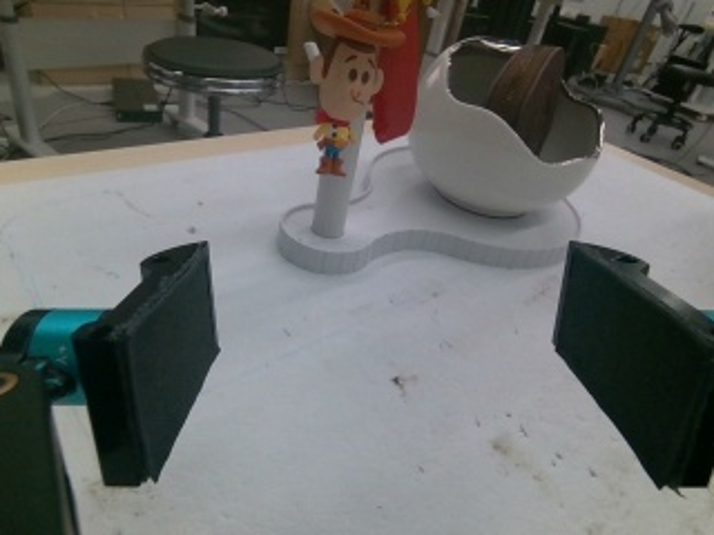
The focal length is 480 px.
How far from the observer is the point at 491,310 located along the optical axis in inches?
11.08

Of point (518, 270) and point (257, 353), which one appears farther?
point (518, 270)

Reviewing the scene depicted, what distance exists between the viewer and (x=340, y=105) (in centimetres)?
20.9

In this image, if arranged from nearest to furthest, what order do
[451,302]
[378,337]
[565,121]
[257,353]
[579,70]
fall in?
[257,353], [378,337], [451,302], [565,121], [579,70]

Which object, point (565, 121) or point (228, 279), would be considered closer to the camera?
point (228, 279)

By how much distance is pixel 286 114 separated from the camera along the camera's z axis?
226.2cm

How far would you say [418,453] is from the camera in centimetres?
19.2

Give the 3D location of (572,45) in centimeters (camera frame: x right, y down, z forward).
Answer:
(155.5, -160.7, 351.7)

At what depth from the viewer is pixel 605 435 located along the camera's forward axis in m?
0.220

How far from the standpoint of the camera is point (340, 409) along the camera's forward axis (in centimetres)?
20.1

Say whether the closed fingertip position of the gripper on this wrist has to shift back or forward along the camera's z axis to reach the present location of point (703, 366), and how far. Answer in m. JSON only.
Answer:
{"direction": "back", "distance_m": 0.045}

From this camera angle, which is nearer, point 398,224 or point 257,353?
point 257,353

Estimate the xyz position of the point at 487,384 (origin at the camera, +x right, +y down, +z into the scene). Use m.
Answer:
(0.062, 0.056, 0.231)

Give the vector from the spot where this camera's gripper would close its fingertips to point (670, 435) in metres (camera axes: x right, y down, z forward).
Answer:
(0.040, 0.019, -0.039)

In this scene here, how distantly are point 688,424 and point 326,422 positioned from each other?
5.65 inches

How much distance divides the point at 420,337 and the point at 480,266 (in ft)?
0.305

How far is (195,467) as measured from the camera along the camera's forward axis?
16.7cm

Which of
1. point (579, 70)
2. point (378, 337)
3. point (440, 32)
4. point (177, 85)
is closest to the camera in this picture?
point (378, 337)

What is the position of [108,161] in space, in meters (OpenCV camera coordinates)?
(-0.180, -0.077, 0.342)

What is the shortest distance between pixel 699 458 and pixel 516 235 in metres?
0.277

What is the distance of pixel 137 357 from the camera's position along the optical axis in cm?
6.8

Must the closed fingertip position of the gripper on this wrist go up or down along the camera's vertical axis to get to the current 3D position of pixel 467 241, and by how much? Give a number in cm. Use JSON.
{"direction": "up", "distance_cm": 2.3}

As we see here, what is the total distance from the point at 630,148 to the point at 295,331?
10.544ft

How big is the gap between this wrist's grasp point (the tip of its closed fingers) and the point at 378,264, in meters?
0.186

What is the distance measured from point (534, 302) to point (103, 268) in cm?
24.5

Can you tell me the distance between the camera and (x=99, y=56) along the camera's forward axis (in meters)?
1.540

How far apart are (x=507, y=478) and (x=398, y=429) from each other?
46 millimetres
